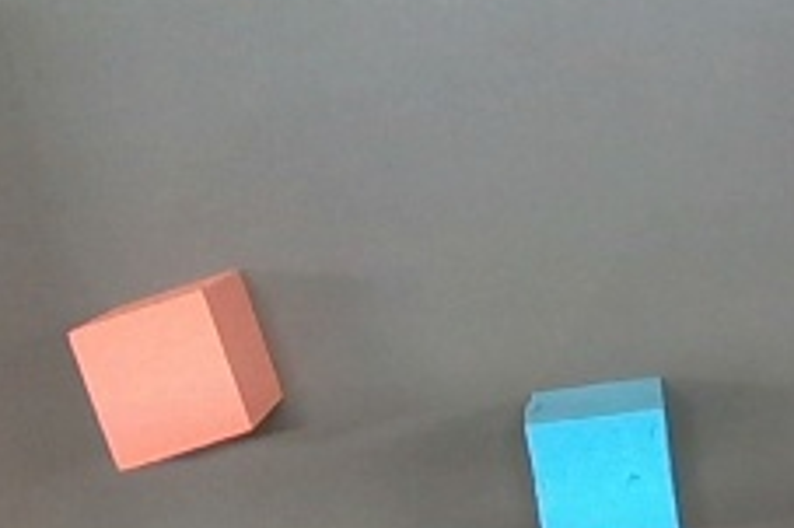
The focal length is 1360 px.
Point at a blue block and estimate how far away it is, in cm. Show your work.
Pixel: (599, 445)
Edge pixels: (535, 479), (670, 460)
Size in pixels = √((670 − 535)² + (479 − 460)²) = 136 px
Real size ≈ 5.6 cm
Distance = focal length × real size ÷ size in pixels = 1360 × 5.6 ÷ 136 = 56.0 cm
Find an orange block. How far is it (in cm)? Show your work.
Pixel: (180, 375)
Edge pixels: (94, 400), (263, 344)
Size in pixels = √((263 − 94)² + (400 − 344)²) = 178 px
Real size ≈ 7.4 cm
Distance = focal length × real size ÷ size in pixels = 1360 × 7.4 ÷ 178 = 56.5 cm
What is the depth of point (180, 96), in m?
0.596
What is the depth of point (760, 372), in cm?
61.9
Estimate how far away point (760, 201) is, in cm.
60.6
